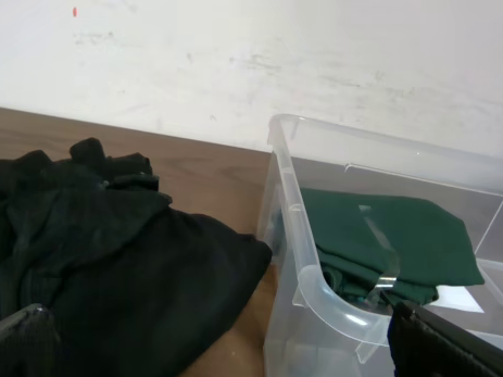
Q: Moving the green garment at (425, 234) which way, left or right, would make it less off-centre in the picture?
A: left
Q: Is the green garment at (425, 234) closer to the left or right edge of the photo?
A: right
